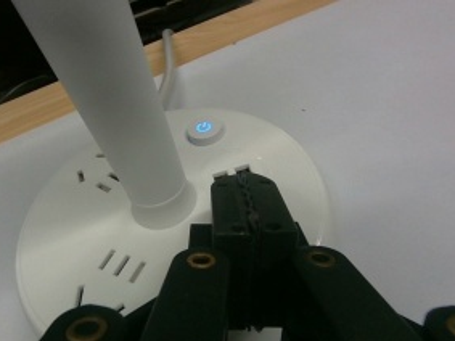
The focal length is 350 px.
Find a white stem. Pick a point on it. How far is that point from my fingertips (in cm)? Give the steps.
Where the fingertips would meet: at (237, 216), depth: about 11.4 cm
White stem: at (110, 89), depth: about 8.5 cm
Ahead = object depth - fingertip depth = 8.5 - 11.4 = -2.9 cm
Right of the fingertips: about -3.3 cm
Down from the fingertips: about -3.3 cm
Total distance = sqrt(ahead^2 + right^2 + down^2) = sqrt((-2.9)^2 + (-3.3)^2 + (-3.3)^2) = 5.5 cm
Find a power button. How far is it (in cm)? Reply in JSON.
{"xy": [204, 131], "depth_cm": 15.0}
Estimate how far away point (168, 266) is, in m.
0.113
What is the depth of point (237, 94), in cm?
21.8
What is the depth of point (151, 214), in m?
0.121
